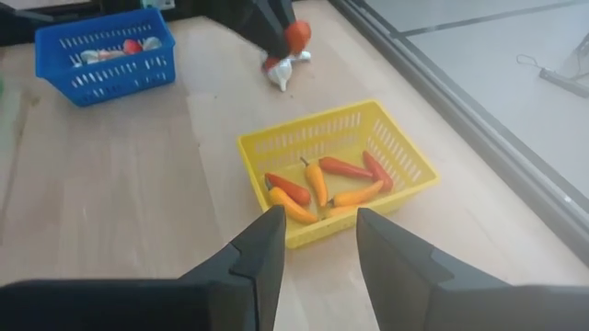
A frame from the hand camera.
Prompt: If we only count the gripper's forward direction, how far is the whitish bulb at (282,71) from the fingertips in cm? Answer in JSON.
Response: {"result_cm": 31.8}

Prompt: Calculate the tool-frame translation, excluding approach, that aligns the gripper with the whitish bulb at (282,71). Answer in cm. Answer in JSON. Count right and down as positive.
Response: {"right_cm": -2.8, "down_cm": -3.6}

